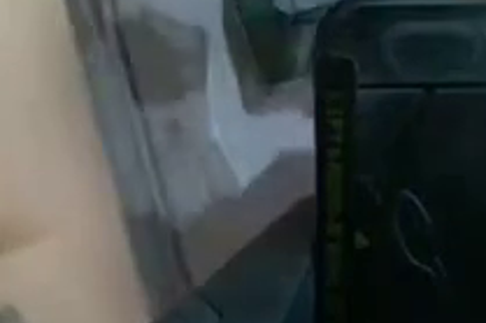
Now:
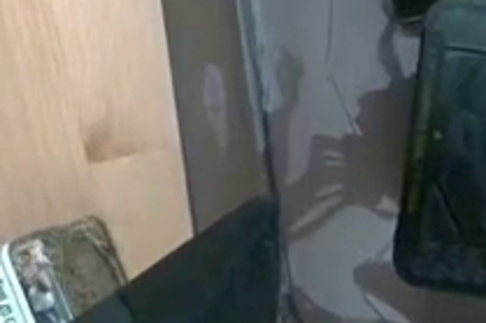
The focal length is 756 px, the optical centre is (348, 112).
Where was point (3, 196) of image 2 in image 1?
out of view
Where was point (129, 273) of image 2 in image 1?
out of view
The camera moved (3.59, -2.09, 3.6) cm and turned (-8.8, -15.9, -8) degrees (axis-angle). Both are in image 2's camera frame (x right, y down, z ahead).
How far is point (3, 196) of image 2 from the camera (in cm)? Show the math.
In image 1: out of view, so can't triangulate
Estimated depth ~ 24.6 cm
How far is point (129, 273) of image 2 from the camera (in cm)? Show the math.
In image 1: out of view, so can't triangulate
Estimated depth ~ 24.1 cm
